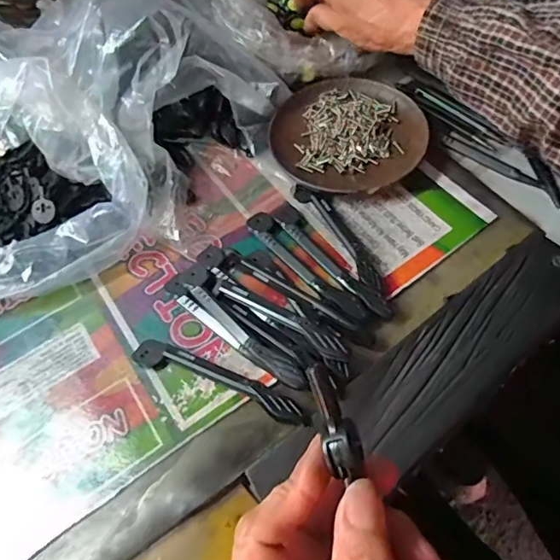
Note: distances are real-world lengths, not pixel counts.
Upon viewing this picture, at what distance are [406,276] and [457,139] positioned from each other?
0.427ft

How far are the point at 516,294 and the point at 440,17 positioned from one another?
0.185 m

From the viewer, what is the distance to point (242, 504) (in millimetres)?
265

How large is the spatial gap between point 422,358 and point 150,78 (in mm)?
264

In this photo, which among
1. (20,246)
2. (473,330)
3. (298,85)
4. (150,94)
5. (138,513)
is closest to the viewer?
(138,513)

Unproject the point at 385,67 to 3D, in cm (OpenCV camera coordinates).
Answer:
(9.3, -18.8, 43.7)

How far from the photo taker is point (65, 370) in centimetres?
31.0

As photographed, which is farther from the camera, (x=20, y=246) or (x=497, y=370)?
(x=20, y=246)

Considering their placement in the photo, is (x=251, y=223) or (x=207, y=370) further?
(x=251, y=223)

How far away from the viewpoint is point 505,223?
335 mm

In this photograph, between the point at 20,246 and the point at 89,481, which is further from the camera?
the point at 20,246

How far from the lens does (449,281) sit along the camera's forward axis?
31.7 centimetres

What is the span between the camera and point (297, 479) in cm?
19.9

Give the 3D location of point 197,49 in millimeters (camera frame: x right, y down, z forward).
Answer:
(-60, -170, 372)

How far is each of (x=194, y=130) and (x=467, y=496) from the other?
72.6cm

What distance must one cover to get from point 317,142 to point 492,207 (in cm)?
13.3

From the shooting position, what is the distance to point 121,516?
264 mm

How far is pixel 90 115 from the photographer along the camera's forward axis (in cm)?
32.6

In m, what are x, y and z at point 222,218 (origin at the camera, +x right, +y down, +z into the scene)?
(-0.039, -0.043, 0.359)

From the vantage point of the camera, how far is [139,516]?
263mm

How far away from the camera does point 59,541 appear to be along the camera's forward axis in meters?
0.261

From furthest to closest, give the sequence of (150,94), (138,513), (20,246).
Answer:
(150,94) → (20,246) → (138,513)

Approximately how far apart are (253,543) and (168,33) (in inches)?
12.33
